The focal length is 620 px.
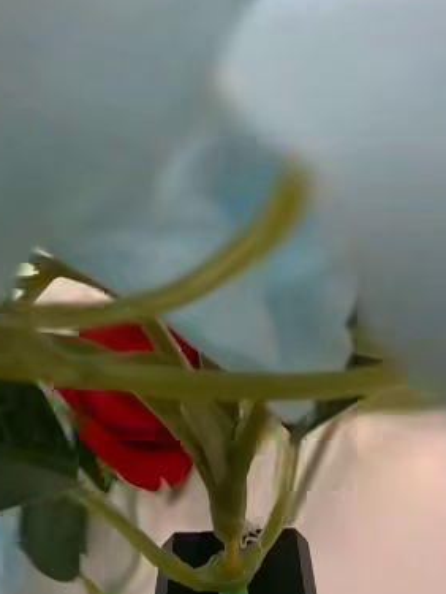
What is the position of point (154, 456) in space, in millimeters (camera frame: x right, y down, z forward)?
(-31, 71, 286)

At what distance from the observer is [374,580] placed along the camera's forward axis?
0.292m

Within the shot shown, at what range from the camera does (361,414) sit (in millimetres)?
307

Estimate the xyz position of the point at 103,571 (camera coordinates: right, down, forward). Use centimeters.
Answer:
(-6.2, 14.2, 33.6)

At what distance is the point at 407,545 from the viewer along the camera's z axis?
291 mm

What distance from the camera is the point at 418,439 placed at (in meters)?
0.297

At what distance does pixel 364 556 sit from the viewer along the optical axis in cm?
29.6

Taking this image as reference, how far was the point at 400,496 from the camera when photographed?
0.968ft

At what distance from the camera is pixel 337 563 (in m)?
0.299

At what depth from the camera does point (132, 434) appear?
0.950ft

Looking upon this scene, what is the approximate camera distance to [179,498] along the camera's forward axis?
0.327m
